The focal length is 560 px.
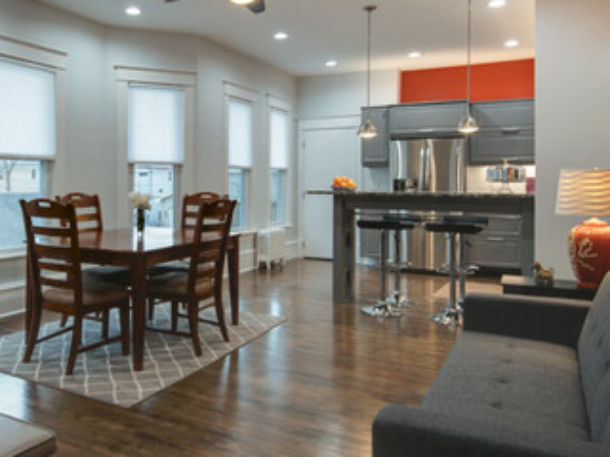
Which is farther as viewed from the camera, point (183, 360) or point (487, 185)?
point (487, 185)

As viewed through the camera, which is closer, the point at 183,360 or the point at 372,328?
the point at 183,360

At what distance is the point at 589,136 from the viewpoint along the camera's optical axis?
14.6 ft

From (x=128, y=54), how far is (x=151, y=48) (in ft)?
0.90

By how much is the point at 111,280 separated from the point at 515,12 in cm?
453

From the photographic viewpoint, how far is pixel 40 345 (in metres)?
3.70

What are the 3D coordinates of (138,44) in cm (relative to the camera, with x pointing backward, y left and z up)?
(-564, 179, 198)

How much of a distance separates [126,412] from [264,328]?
181cm

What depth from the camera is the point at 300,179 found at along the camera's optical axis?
8.88 m

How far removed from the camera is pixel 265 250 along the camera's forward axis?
7441mm

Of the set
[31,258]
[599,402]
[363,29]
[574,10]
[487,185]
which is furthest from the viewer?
[487,185]

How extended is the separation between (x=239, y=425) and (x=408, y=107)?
6.16 metres

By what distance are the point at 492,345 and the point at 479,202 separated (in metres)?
2.34

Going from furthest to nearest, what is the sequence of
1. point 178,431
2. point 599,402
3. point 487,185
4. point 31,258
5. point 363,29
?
1. point 487,185
2. point 363,29
3. point 31,258
4. point 178,431
5. point 599,402

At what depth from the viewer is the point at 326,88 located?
8630 mm

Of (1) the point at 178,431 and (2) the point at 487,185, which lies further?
(2) the point at 487,185

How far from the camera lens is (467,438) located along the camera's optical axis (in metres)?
1.46

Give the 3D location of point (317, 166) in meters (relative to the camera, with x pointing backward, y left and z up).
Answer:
(-8.78, -0.13, 0.98)

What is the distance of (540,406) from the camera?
210 cm

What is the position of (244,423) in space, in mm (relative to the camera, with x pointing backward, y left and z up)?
(-2730, 308, -922)

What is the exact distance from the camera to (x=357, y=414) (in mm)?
2964

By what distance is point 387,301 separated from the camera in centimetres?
546

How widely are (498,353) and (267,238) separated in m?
5.01
